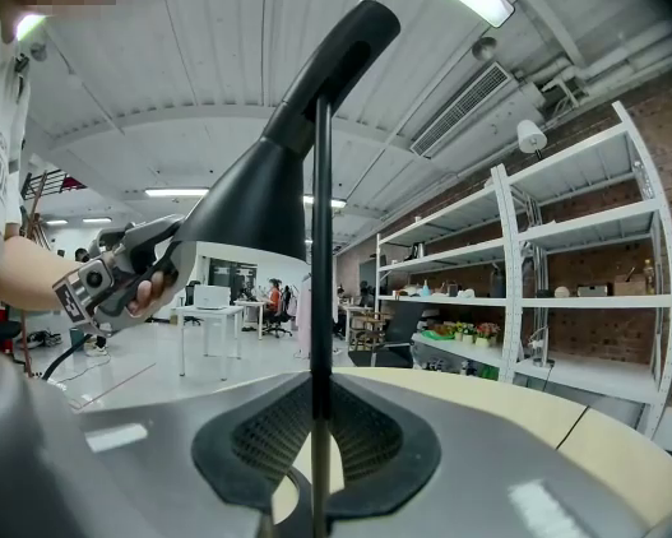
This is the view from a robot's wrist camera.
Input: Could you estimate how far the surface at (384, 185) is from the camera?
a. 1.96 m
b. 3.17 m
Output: b. 3.17 m
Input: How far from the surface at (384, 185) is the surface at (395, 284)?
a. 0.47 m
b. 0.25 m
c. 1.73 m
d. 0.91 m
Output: c. 1.73 m
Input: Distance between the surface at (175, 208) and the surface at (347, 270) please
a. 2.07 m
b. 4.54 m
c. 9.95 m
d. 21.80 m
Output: b. 4.54 m
